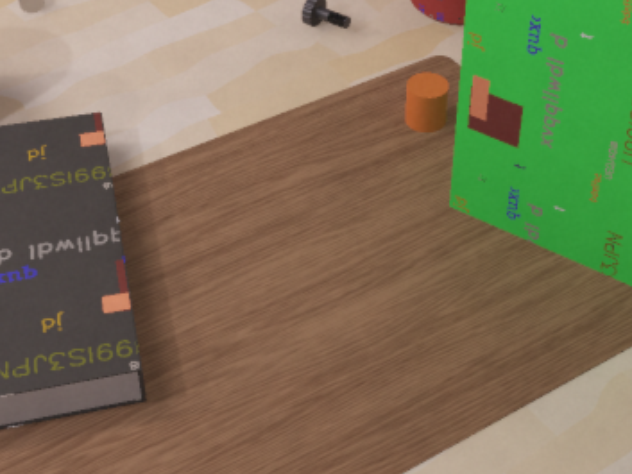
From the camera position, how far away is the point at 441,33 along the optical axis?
37.76 inches

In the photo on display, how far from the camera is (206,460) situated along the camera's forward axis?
680mm

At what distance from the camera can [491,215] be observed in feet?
2.620

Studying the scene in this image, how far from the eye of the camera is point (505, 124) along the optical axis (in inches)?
29.31

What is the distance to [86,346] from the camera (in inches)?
27.61

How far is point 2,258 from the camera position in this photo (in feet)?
2.460

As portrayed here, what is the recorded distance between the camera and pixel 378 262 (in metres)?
0.782
